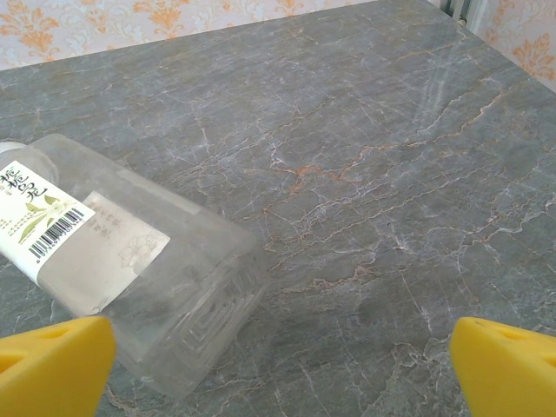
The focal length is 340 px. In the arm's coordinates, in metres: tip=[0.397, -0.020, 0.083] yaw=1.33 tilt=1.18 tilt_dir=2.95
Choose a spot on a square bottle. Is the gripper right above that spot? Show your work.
Square bottle: pixel (122, 270)
Spot straight below the gripper: (301, 392)
Error right in the image ~ -0.065 m
Error up in the image ~ 0.033 m
Image right, in the arm's axes = (cos(yaw), sin(yaw)) = (cos(1.33), sin(1.33)) = (0.238, 0.971)
Image up, in the arm's axes = (-sin(yaw), cos(yaw)) = (-0.971, 0.238)
Move = error right * image right + error up * image up = -0.065 * (0.238, 0.971) + 0.033 * (-0.971, 0.238) = (-0.048, -0.055) m
Goal = tip + move = (0.397, -0.020) + (-0.048, -0.055) = (0.349, -0.075) m
Distance to move = sqrt((-0.048)**2 + (-0.055)**2) = 0.073 m
Lined up (within 0.02 m)? 0.073 >= 0.02, so no
